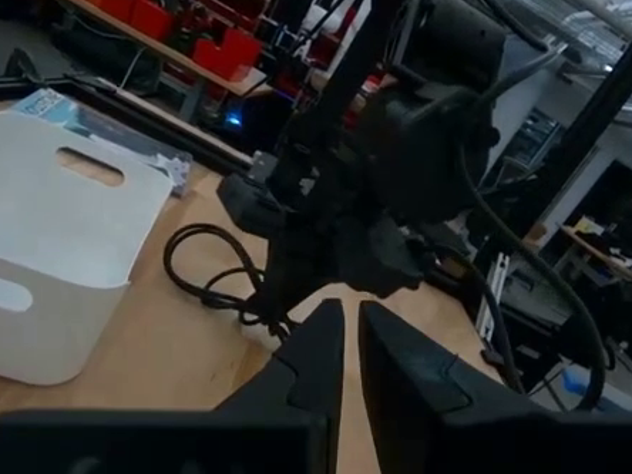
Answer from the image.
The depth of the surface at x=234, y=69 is 1969 millimeters.
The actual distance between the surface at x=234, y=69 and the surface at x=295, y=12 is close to 546 millimeters.
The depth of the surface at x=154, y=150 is 624 millimeters.
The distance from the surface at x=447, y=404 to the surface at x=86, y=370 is 266 millimeters.
